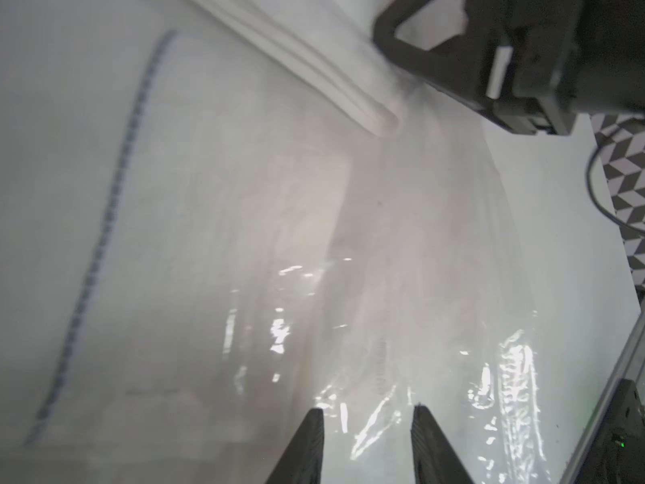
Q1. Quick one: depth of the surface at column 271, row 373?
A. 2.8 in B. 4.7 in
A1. B. 4.7 in

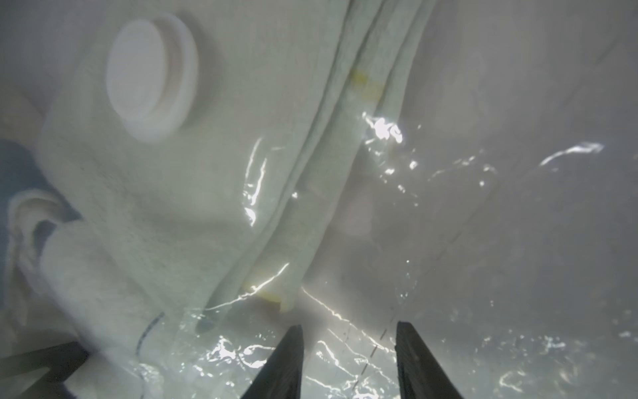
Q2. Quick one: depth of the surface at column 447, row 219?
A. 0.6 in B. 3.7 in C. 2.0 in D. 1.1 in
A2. B. 3.7 in

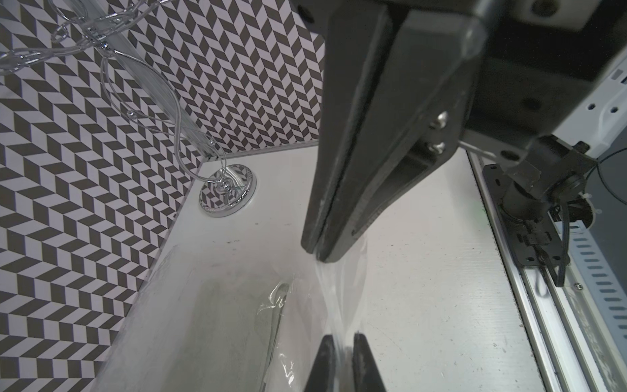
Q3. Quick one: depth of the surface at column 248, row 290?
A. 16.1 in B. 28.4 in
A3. A. 16.1 in

